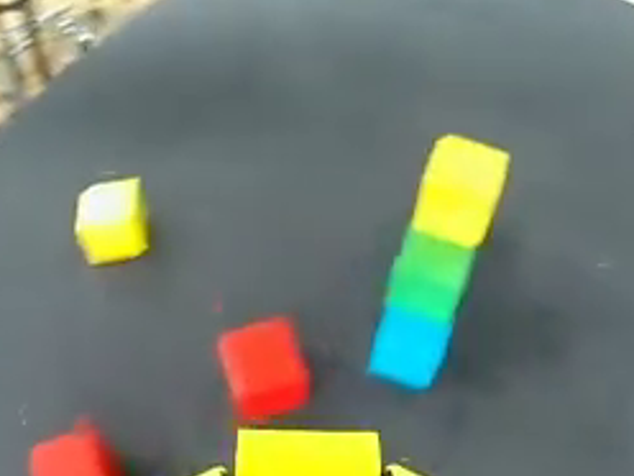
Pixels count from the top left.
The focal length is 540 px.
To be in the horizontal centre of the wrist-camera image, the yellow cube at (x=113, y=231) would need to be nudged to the right.
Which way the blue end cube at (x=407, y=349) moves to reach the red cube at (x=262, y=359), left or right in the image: left.
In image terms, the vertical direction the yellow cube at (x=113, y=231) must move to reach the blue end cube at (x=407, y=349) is down.
